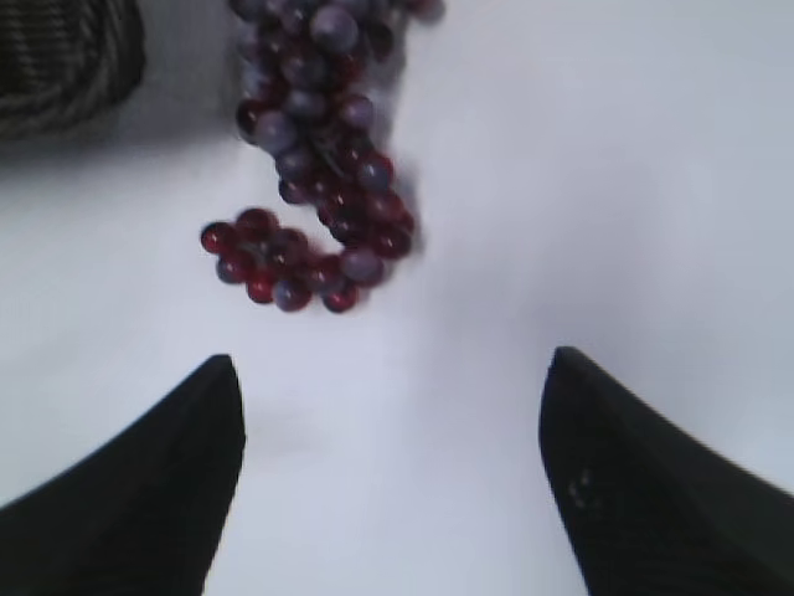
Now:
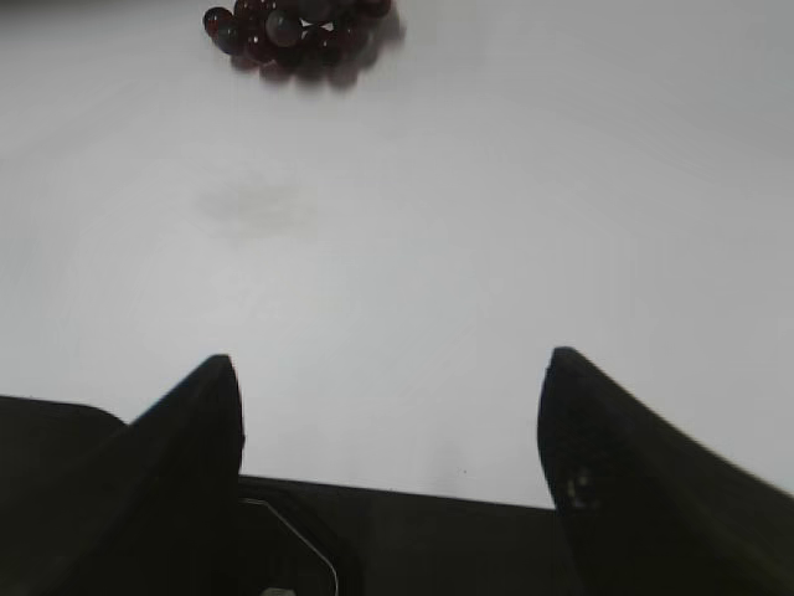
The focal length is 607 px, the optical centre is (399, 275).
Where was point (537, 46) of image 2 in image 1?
[571, 270]
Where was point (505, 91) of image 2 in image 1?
[528, 322]
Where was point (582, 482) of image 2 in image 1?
on the gripper
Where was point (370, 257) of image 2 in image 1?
[375, 488]
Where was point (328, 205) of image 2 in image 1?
[336, 435]
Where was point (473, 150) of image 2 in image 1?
[485, 386]
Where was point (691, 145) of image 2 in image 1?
[708, 394]
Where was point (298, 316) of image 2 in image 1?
[307, 537]
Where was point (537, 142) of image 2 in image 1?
hidden
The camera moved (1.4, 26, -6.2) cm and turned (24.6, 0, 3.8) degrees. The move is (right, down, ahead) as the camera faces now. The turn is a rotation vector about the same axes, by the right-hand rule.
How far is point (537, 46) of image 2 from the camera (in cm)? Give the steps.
Same point in image 1: (571, 270)
Lens distortion: small
Corrected for the turn = (571, 270) rotated by (-24.6, 0, -3.8) degrees = (595, 533)
Parallax in y = 533 - 46 = 487 px
Pixels from centre = 533 - 275 = 258 px
Depth = (focal length * move down - pixels from centre * move ahead) / parallax = (607 * 26 - 258 * (-6.2)) / 487 = (15782 - (-1599.6)) / 487 = 17381.6 / 487 = 35.7 cm
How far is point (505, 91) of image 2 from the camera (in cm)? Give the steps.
Same point in image 1: (528, 322)
Lens distortion: small
Corrected for the turn = (528, 322) rotated by (-24.6, 0, -3.8) degrees = (558, 601)
Parallax in y = 601 - 91 = 510 px
Pixels from centre = 601 - 275 = 326 px
Depth = (focal length * move down - pixels from centre * move ahead) / parallax = (607 * 26 - 326 * (-6.2)) / 510 = (15782 - (-2021.2)) / 510 = 17803.2 / 510 = 34.9 cm
